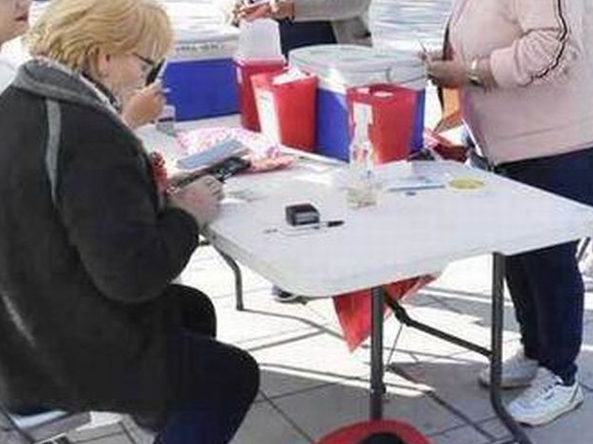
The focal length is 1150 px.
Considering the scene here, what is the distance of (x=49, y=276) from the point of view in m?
2.16

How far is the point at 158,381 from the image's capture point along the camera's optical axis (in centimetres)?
233

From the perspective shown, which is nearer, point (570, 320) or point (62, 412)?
point (62, 412)

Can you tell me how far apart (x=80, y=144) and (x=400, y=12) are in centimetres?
1164

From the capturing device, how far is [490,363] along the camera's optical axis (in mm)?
2896

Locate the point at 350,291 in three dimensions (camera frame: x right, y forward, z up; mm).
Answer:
(105, 2238, -134)

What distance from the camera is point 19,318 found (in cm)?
220

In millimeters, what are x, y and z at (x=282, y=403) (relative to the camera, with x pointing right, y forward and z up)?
(-38, 3419, -528)

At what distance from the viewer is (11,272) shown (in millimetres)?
2165

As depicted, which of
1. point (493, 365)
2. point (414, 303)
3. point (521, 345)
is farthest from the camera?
point (414, 303)

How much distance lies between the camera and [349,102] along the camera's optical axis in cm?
295

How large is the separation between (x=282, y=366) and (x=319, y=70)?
1069 millimetres

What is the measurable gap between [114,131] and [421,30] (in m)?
9.86

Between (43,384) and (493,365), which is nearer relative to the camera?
(43,384)

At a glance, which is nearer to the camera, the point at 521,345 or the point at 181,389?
the point at 181,389

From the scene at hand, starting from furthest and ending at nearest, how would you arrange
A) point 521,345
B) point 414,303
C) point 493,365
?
point 414,303 → point 521,345 → point 493,365

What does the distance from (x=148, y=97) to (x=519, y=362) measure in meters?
1.45

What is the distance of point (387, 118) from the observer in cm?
290

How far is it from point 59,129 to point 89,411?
0.60 meters

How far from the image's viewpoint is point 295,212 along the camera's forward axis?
98.1 inches

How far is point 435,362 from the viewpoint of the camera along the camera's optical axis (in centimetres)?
366

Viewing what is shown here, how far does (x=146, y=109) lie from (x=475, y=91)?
0.94 metres

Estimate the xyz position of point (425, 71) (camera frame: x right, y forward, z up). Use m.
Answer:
(0.33, 2.94, 0.39)
